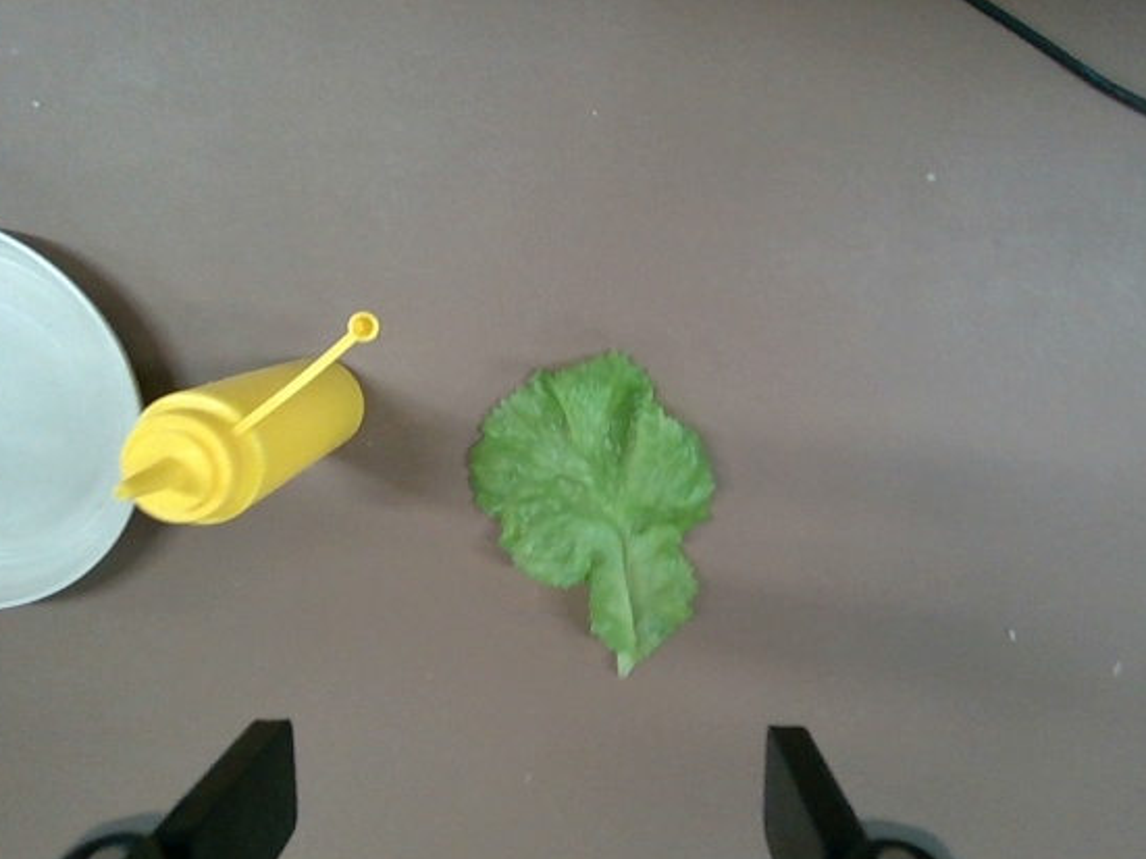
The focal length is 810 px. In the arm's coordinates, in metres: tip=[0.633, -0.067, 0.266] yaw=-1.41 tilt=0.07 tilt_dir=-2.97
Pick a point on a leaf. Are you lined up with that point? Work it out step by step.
Leaf: at (591, 479)
Where the gripper would land: (562, 478)
Error right in the picture ≈ 0.014 m
Error up in the picture ≈ 0.000 m
Picture right, in the arm's axes = (cos(yaw), sin(yaw)) = (cos(-1.41), sin(-1.41)) = (0.160, -0.987)
Picture up, in the arm's axes = (-sin(yaw), cos(yaw)) = (0.987, 0.160)
Move = error right × picture right + error up × picture up = 0.014 × (0.160, -0.987) + 0.000 × (0.987, 0.160) = (0.002, -0.014) m
New position = tip + move = (0.633, -0.067) + (0.002, -0.014) = (0.635, -0.081) m
Distance to move = √(0.002² + (-0.014)²) = 0.014 m
Lined up (within 0.02 m)? 0.014 < 0.02, so yes
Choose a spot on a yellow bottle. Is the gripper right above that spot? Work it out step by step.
Yellow bottle: at (217, 446)
Where the gripper would land: (562, 478)
Error right in the picture ≈ -0.111 m
Error up in the picture ≈ 0.041 m
Picture right, in the arm's axes = (cos(yaw), sin(yaw)) = (cos(-1.41), sin(-1.41)) = (0.160, -0.987)
Picture up, in the arm's axes = (-sin(yaw), cos(yaw)) = (0.987, 0.160)
Move = error right × picture right + error up × picture up = -0.111 × (0.160, -0.987) + 0.041 × (0.987, 0.160) = (0.023, 0.116) m
New position = tip + move = (0.633, -0.067) + (0.023, 0.116) = (0.656, 0.049) m
Distance to move = √(0.023² + 0.116²) = 0.118 m
Lined up (within 0.02 m)? 0.118 ≥ 0.02, so no
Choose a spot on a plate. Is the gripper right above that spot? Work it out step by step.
Plate: at (28, 385)
Where the gripper would land: (562, 478)
Error right in the picture ≈ -0.273 m
Error up in the picture ≈ 0.048 m
Picture right, in the arm's axes = (cos(yaw), sin(yaw)) = (cos(-1.41), sin(-1.41)) = (0.160, -0.987)
Picture up, in the arm's axes = (-sin(yaw), cos(yaw)) = (0.987, 0.160)
Move = error right × picture right + error up × picture up = -0.273 × (0.160, -0.987) + 0.048 × (0.987, 0.160) = (0.004, 0.277) m
New position = tip + move = (0.633, -0.067) + (0.004, 0.277) = (0.637, 0.210) m
Distance to move = √(0.004² + 0.277²) = 0.277 m
Lined up (within 0.02 m)? 0.277 ≥ 0.02, so no
